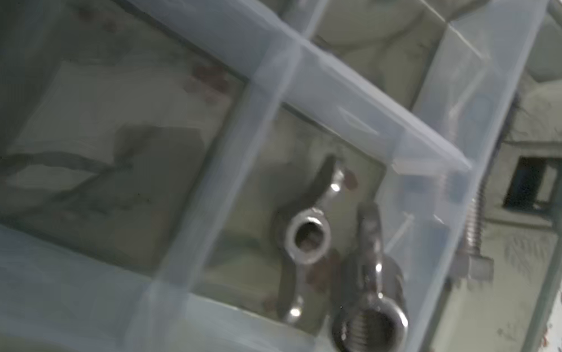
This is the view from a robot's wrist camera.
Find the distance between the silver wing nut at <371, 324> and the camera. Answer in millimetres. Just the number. 82
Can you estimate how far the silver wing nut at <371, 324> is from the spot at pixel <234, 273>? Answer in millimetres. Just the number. 75
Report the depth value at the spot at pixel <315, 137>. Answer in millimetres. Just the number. 152
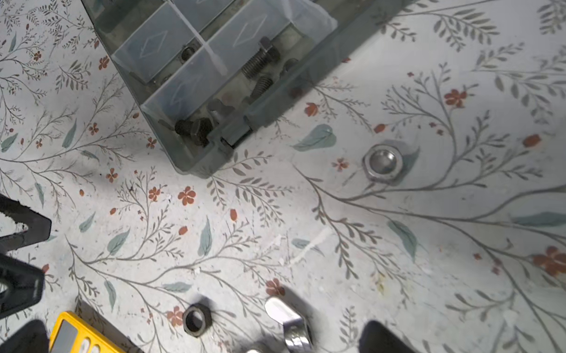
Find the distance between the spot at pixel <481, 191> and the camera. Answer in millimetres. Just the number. 242
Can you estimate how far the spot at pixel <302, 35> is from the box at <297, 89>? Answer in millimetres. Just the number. 63
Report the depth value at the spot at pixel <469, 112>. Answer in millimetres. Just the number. 253
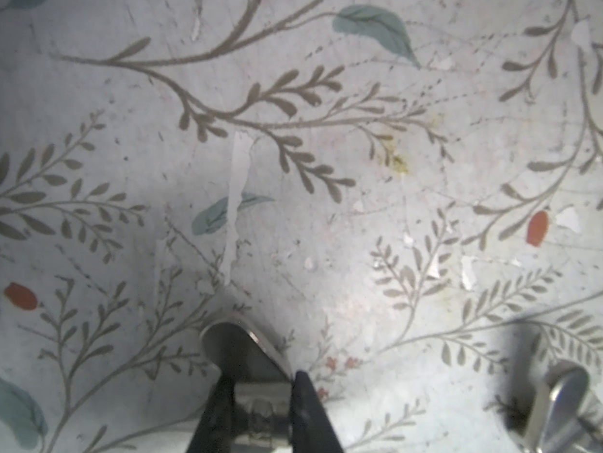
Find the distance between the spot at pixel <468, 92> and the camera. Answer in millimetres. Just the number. 102
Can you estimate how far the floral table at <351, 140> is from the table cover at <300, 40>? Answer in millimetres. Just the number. 30
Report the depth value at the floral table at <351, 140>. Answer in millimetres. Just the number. 97
